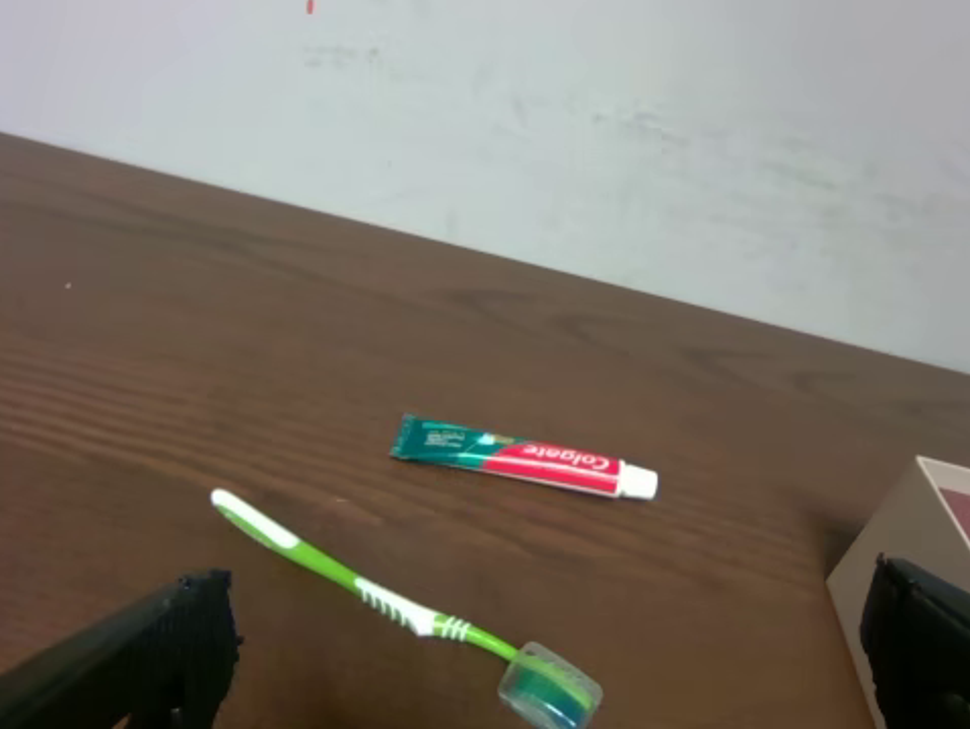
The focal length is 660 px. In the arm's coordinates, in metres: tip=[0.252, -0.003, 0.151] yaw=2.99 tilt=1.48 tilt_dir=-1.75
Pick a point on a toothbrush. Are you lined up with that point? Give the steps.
Toothbrush: pixel (552, 691)
Going straight down, the gripper lands: below the image
Offset right in the image ≈ 0.050 m
Offset up in the image ≈ 0.085 m
Image right, in the arm's axes = (cos(yaw), sin(yaw)) = (cos(2.99), sin(2.99)) = (-0.989, 0.151)
Image up, in the arm's axes = (-sin(yaw), cos(yaw)) = (-0.151, -0.989)
Move = offset right × image right + offset up × image up = 0.050 × (-0.989, 0.151) + 0.085 × (-0.151, -0.989) = (-0.062, -0.077) m
New position = tip + move = (0.252, -0.003) + (-0.062, -0.077) = (0.190, -0.080) m
Length of the move = √((-0.062)² + (-0.077)²) = 0.099 m
Lined up (within 0.02 m)? 0.099 ≥ 0.02, so no
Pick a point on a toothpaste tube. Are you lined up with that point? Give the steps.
Toothpaste tube: pixel (439, 443)
Going straight down, the gripper lands: below the image
Offset right in the image ≈ -0.012 m
Offset up in the image ≈ 0.222 m
Image right, in the arm's axes = (cos(yaw), sin(yaw)) = (cos(2.99), sin(2.99)) = (-0.989, 0.151)
Image up, in the arm's axes = (-sin(yaw), cos(yaw)) = (-0.151, -0.989)
Move = offset right × image right + offset up × image up = -0.012 × (-0.989, 0.151) + 0.222 × (-0.151, -0.989) = (-0.022, -0.221) m
New position = tip + move = (0.252, -0.003) + (-0.022, -0.221) = (0.230, -0.224) m
Length of the move = √((-0.022)² + (-0.221)²) = 0.222 m
Lined up (within 0.02 m)? 0.222 ≥ 0.02, so no
